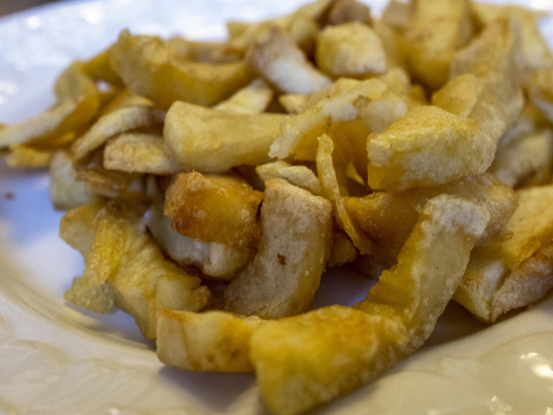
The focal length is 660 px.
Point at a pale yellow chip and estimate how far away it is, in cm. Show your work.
Location: (134, 263)
Edges: (77, 208), (193, 311)
Apparent size = √((193 - 77)² + (311 - 208)²) = 155 px
Physical size ≈ 4.5 cm
Distance = focal length · physical size / apparent size = 660 · 4.5 / 155 = 19.2 cm
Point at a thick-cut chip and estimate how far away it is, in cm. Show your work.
Location: (408, 205)
Edges: (355, 221), (516, 196)
Apparent size = √((516 - 355)² + (221 - 196)²) = 163 px
Physical size ≈ 4.3 cm
Distance = focal length · physical size / apparent size = 660 · 4.3 / 163 = 17.4 cm
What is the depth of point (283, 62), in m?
0.23
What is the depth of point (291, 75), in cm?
23.4
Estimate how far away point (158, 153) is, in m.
0.20
